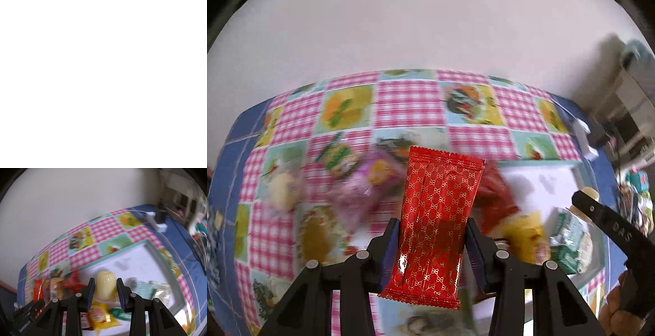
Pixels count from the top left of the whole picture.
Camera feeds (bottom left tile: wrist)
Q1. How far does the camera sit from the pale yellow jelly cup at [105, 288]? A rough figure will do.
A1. It's 10 centimetres away.

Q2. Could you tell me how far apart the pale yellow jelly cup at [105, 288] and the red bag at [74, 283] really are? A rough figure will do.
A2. Around 12 centimetres.

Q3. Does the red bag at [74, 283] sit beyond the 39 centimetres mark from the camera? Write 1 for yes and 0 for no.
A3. 0

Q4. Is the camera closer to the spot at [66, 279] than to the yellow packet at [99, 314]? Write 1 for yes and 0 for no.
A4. 0

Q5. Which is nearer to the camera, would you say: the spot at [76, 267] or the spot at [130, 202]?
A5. The spot at [76, 267] sits closer.

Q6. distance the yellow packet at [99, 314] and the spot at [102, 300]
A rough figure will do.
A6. About 7 centimetres.

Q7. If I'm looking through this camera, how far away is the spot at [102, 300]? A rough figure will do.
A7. Roughly 10 centimetres from the viewpoint.

